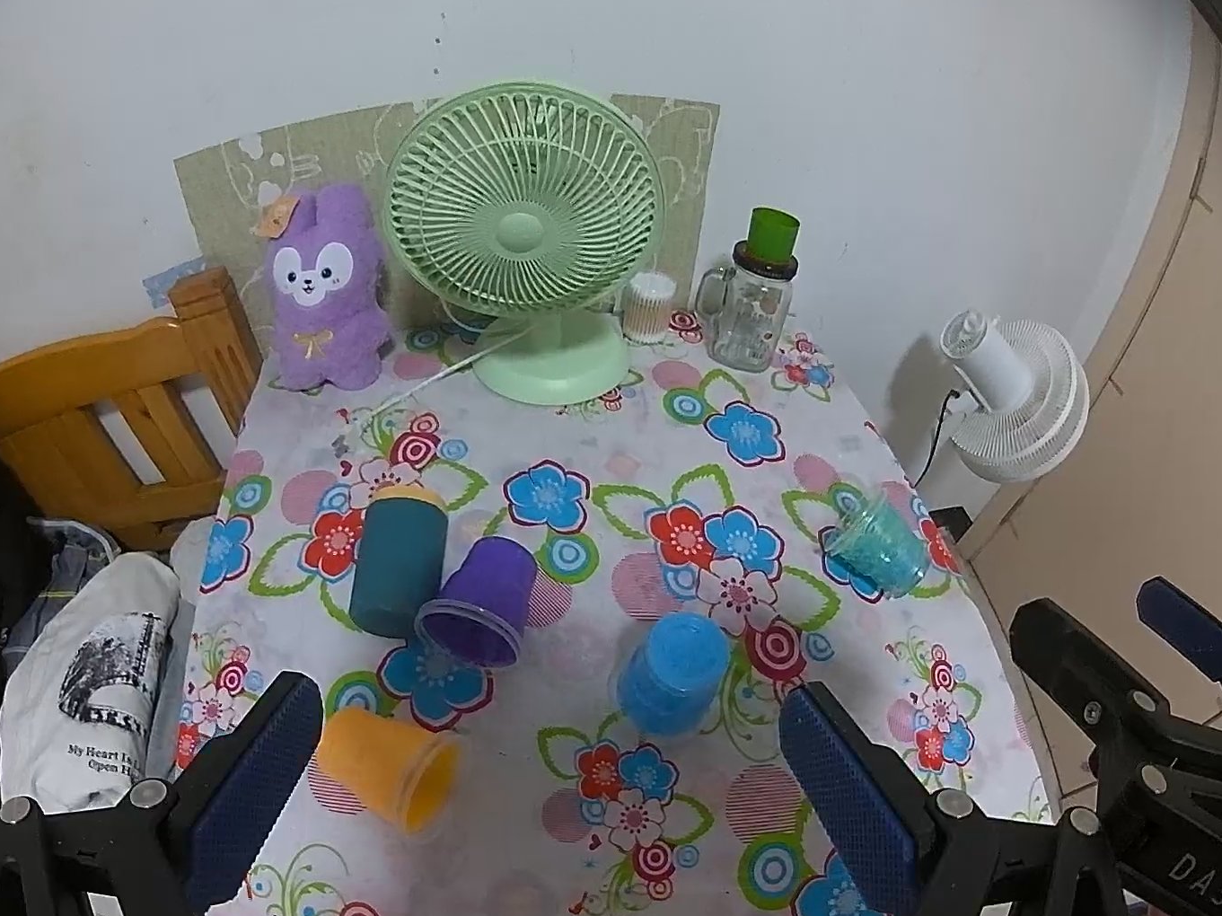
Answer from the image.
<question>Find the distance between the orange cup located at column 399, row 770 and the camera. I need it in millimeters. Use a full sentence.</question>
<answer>Measured from the camera, the orange cup located at column 399, row 770 is 283mm away.</answer>
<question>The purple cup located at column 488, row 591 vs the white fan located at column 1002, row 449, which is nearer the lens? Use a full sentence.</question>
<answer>Of the purple cup located at column 488, row 591 and the white fan located at column 1002, row 449, the one in front from the camera's view is the purple cup.</answer>
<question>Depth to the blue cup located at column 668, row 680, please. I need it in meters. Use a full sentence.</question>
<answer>The blue cup located at column 668, row 680 lies at roughly 0.307m from the camera.</answer>
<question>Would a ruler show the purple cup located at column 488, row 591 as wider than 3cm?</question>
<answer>Yes</answer>
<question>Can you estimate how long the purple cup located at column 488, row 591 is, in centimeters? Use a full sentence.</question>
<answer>From one end to the other, the purple cup located at column 488, row 591 is roughly 9.3cm.</answer>
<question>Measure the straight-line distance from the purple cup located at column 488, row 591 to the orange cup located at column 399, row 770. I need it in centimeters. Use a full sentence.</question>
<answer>The segment joining the purple cup located at column 488, row 591 and the orange cup located at column 399, row 770 has a length of 13.0cm.</answer>
